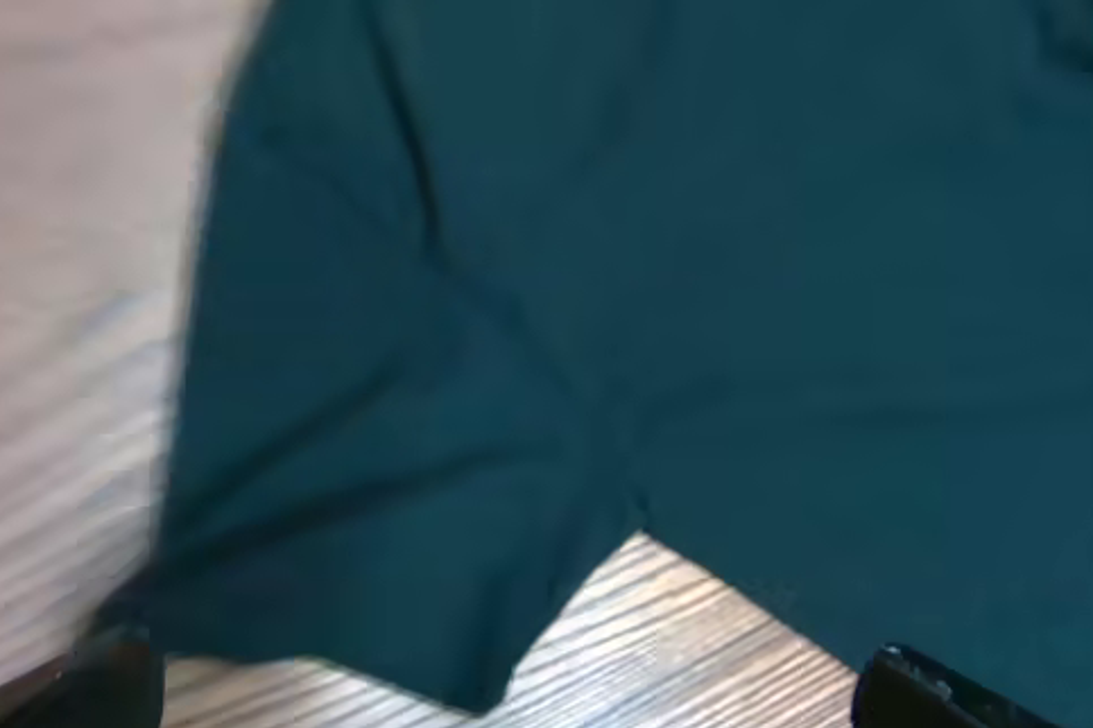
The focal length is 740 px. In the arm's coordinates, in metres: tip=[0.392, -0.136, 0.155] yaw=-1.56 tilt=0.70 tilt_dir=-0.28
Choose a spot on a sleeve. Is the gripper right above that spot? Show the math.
Sleeve: at (446, 473)
Going straight down, the gripper lands at: (400, 602)
Gap right in the image ≈ 0.014 m
Gap up in the image ≈ 0.044 m
Image right, in the arm's axes = (cos(yaw), sin(yaw)) = (cos(-1.56), sin(-1.56)) = (0.011, -1.000)
Image up, in the arm's axes = (-sin(yaw), cos(yaw)) = (1.000, 0.011)
Move = gap right · image right + gap up · image up = 0.014 · (0.011, -1.000) + 0.044 · (1.000, 0.011) = (0.044, -0.014) m
Target = tip + move = (0.392, -0.136) + (0.044, -0.014) = (0.436, -0.150) m
Distance to move = √(0.044² + (-0.014)²) = 0.046 m
Lined up (within 0.02 m)? 0.046 ≥ 0.02, so no
